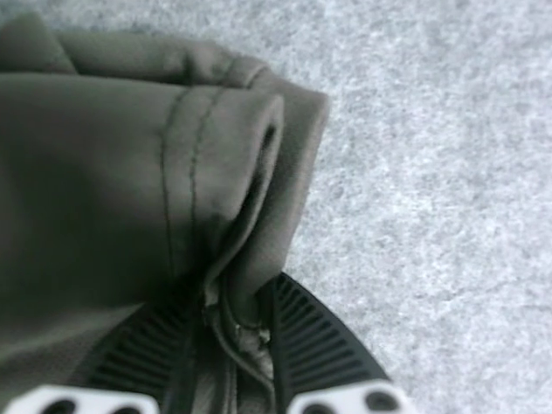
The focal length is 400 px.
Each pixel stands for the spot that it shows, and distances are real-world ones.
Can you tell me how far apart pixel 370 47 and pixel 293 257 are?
67mm

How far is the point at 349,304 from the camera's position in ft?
0.424

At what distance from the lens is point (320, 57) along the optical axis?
116 millimetres

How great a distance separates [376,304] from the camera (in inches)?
5.07

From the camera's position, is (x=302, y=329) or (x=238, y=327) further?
(x=238, y=327)

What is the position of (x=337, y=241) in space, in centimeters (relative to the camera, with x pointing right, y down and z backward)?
(1.9, 1.1, -12.6)

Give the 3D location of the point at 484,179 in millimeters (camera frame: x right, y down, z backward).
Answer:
(63, -8, -121)

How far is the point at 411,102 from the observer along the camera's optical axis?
118 mm

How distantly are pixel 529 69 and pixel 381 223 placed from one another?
0.199 ft

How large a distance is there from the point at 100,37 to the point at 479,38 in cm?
10.6

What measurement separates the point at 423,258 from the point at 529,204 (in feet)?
0.115

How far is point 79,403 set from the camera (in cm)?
7.1

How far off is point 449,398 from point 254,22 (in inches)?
5.30

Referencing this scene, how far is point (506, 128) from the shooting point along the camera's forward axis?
118 millimetres

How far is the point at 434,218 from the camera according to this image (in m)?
0.123

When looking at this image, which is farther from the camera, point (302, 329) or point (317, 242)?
point (317, 242)

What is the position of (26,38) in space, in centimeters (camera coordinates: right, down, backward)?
(-6.6, -4.5, -10.4)

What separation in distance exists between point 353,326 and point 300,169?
5.8 centimetres

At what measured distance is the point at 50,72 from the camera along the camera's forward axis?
10.4 centimetres

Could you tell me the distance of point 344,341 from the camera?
92mm

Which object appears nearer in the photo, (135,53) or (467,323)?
(135,53)
